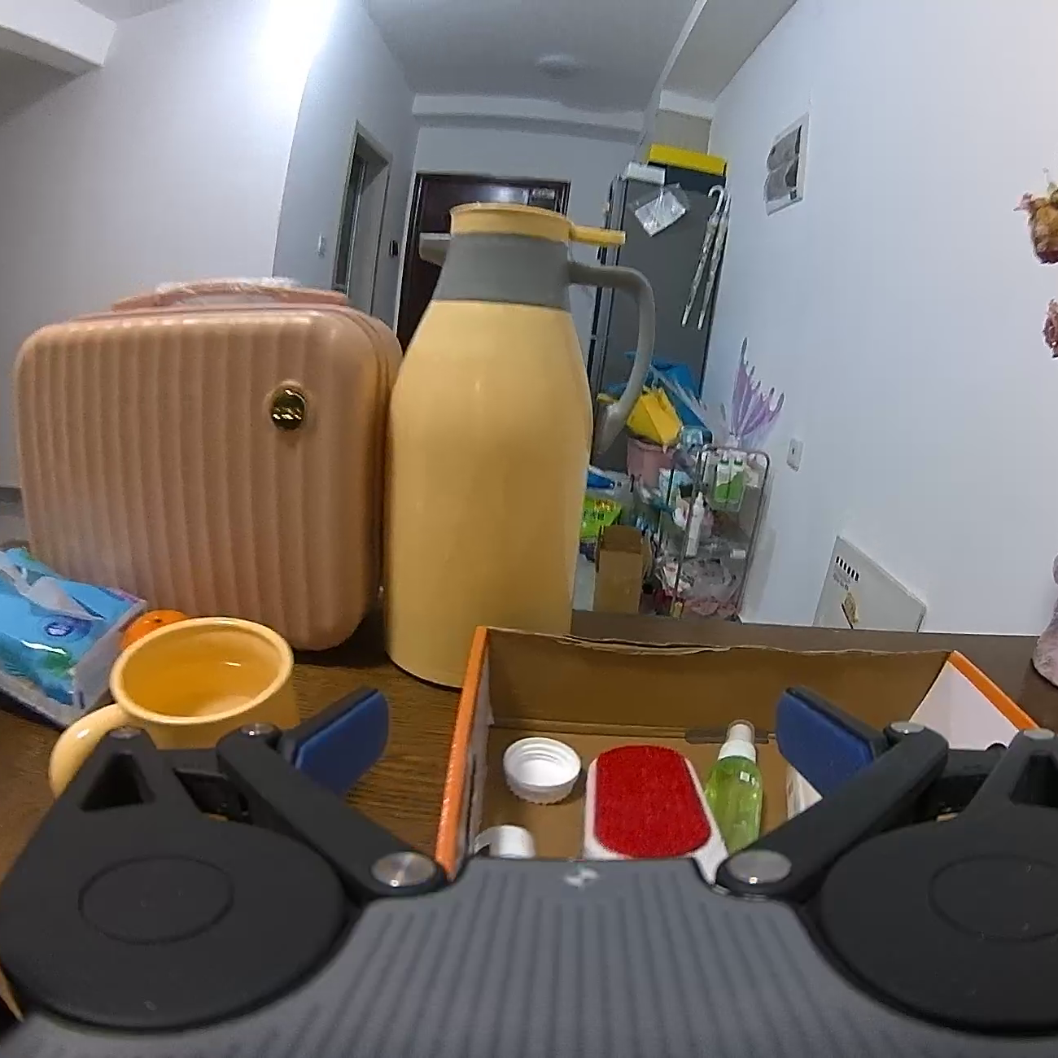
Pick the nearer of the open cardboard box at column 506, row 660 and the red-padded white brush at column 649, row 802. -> The red-padded white brush, I think.
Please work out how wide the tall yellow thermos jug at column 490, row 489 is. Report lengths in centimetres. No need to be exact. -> 14 cm wide.
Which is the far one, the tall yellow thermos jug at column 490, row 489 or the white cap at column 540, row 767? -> It's the tall yellow thermos jug.
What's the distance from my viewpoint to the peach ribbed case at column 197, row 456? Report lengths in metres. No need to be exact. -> Depth: 0.33 m.
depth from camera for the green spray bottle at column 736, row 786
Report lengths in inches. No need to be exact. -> 11 in from the camera.
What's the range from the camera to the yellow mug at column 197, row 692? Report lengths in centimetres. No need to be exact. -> 28 cm.
